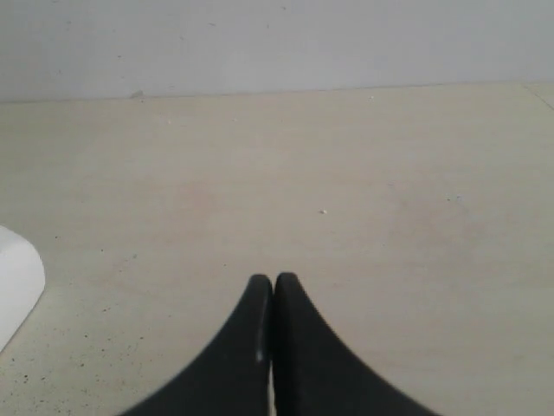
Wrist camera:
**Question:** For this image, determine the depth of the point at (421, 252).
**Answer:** 14.8 inches

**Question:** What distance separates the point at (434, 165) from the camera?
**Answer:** 19.5 inches

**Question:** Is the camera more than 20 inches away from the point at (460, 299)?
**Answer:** No

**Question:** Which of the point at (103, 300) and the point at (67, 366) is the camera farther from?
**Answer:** The point at (103, 300)

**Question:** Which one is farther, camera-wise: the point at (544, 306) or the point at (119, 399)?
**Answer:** The point at (544, 306)

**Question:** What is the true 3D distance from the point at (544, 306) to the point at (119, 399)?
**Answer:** 12.2 inches

